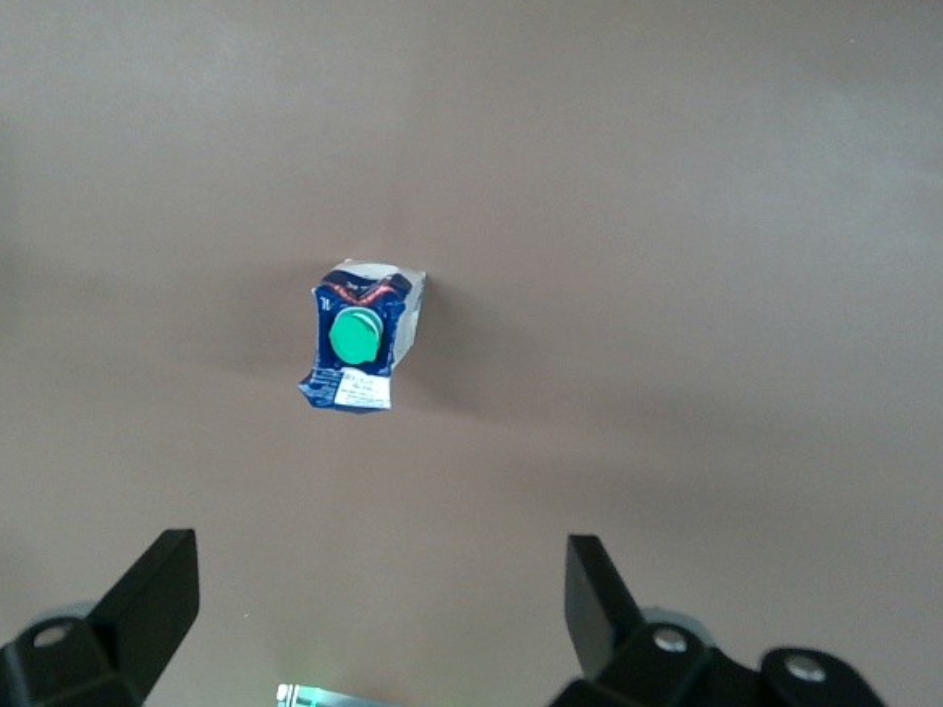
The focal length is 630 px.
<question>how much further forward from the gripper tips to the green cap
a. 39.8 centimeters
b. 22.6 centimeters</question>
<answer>b</answer>
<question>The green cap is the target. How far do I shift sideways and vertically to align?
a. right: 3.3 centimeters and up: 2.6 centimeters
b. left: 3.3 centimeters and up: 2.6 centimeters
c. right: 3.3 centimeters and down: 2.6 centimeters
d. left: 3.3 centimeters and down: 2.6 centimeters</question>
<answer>b</answer>
